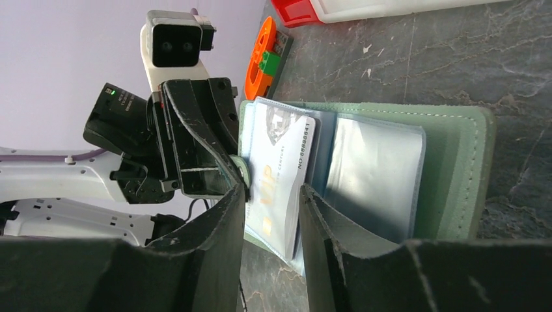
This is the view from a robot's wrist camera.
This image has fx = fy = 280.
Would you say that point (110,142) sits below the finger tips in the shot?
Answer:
no
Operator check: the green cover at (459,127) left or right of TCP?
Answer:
right
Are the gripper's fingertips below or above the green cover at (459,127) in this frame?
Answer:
below
